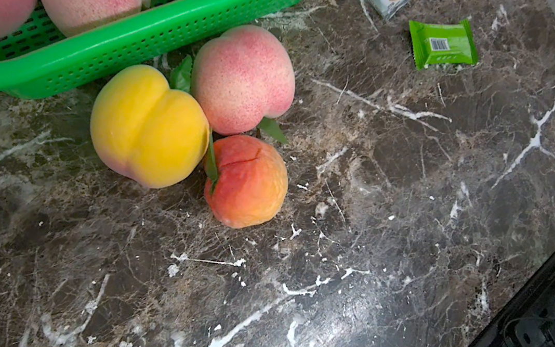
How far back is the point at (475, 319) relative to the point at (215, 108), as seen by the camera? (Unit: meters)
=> 0.103 meters
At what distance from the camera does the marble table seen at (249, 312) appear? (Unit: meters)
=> 0.292 meters
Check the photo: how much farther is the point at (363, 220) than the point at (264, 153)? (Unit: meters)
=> 0.089 meters
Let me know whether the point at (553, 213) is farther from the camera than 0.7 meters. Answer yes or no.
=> no
